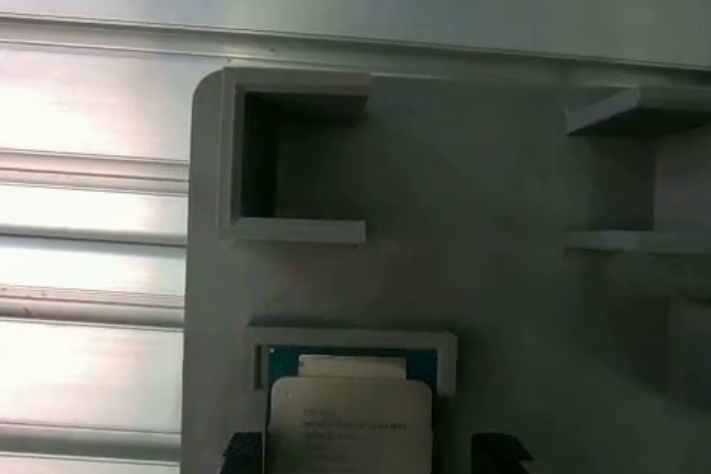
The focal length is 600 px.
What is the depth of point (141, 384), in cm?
17.5
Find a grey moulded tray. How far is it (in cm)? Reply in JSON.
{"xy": [690, 156], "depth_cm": 15.5}
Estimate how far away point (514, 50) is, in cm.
17.8
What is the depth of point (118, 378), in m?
0.175
